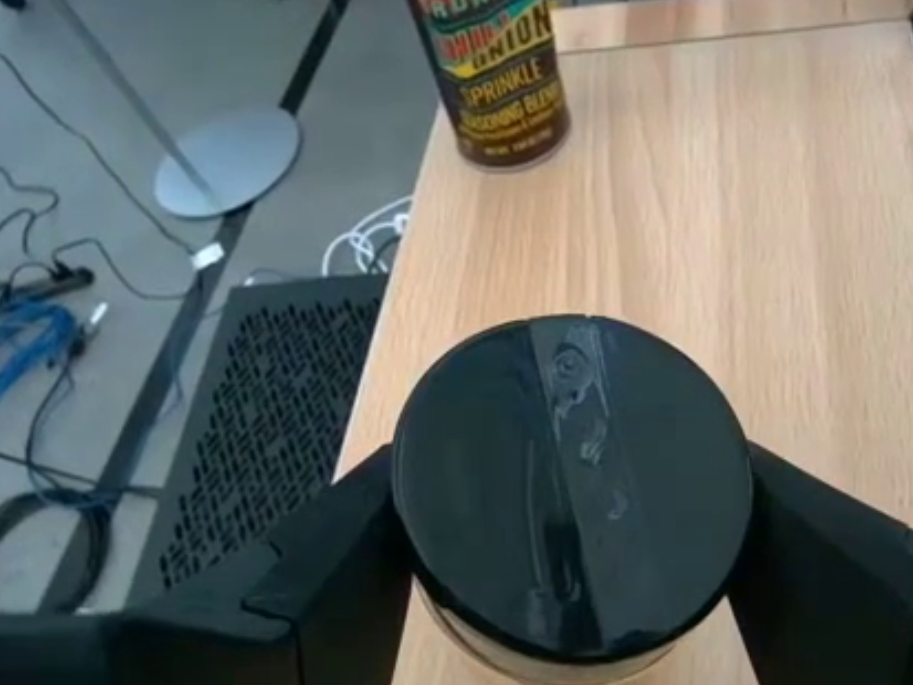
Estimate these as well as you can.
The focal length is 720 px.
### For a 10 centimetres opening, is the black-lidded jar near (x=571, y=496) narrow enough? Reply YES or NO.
YES

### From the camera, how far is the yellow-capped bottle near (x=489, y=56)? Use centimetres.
I'd estimate 25.0 centimetres.

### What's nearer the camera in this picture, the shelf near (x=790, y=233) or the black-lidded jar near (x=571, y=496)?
The black-lidded jar sits closer.

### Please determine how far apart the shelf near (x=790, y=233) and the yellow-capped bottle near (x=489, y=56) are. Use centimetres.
Roughly 12.0 centimetres in a straight line.

